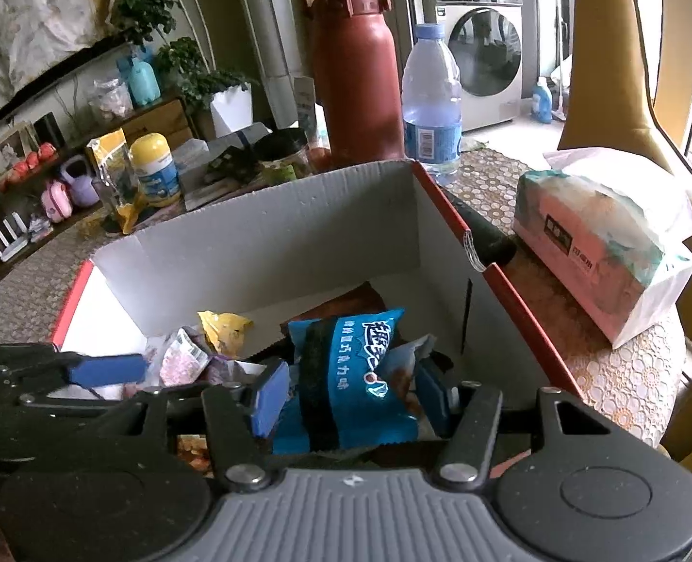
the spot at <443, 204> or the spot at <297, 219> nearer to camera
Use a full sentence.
The spot at <443, 204> and the spot at <297, 219> differ in depth, and the closer of them is the spot at <443, 204>.
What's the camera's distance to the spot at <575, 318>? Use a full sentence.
Measured from the camera, the spot at <575, 318> is 25.2 centimeters away.
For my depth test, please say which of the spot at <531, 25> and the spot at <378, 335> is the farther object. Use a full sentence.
Of the spot at <531, 25> and the spot at <378, 335>, the more distant from the viewpoint is the spot at <531, 25>.
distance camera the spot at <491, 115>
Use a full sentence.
In this image, the depth of the spot at <491, 115> is roughly 168.8 centimeters.
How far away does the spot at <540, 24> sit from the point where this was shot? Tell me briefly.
The spot at <540, 24> is at a depth of 151.7 centimeters.
